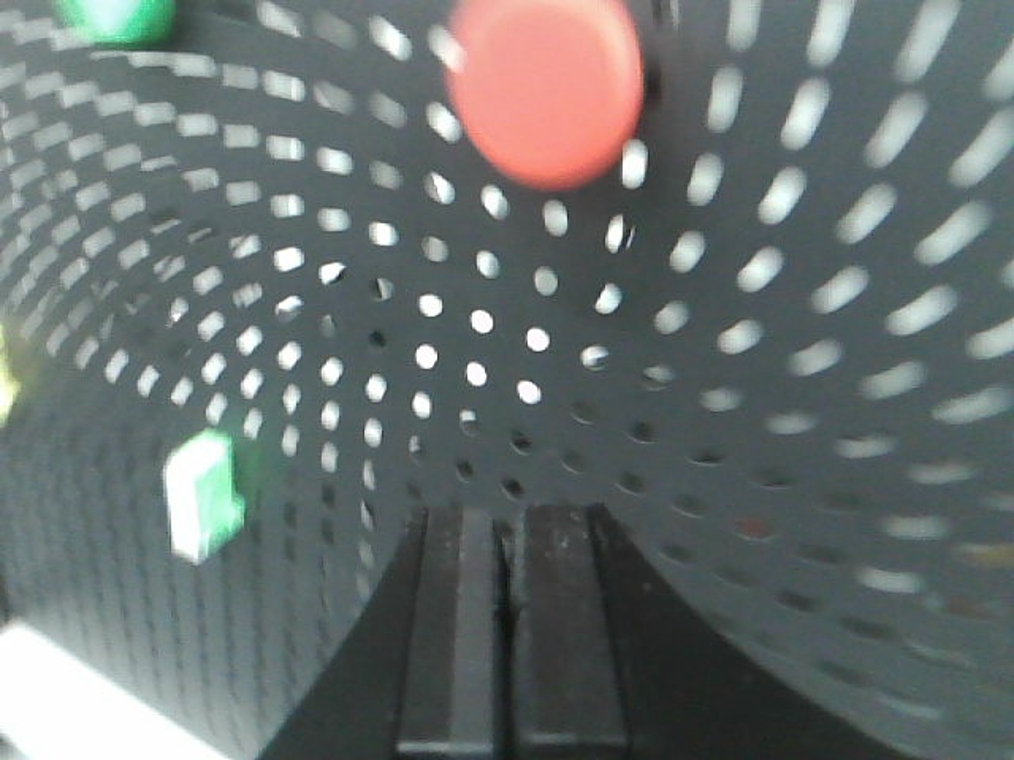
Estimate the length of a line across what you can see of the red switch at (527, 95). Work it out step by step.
Real span ≈ 4.1 cm
Edges: (450, 95), (642, 95)
Apparent span = 642 - 450 = 192 px
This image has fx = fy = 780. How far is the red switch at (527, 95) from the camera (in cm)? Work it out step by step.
Depth = focal length × real span / apparent span = 780 × 4.1 / 192 = 16.7 cm
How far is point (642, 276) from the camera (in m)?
0.193
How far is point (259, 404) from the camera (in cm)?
27.0
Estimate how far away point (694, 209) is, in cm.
18.2
